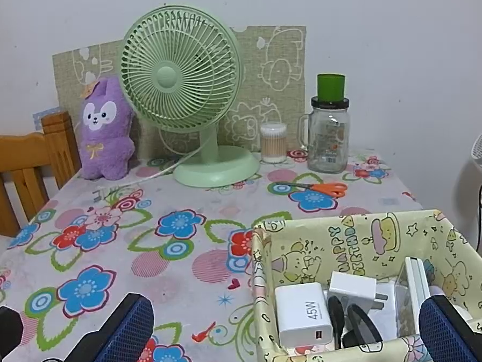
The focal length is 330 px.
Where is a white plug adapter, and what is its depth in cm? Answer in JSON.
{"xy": [353, 286], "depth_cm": 30.4}
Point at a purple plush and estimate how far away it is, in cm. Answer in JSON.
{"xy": [105, 129], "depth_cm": 59.5}
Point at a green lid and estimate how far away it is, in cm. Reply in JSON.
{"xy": [331, 88], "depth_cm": 56.8}
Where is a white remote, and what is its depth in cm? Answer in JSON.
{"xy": [417, 285], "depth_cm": 29.1}
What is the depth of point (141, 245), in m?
0.44
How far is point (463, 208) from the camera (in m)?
0.89
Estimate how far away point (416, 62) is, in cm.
68.0
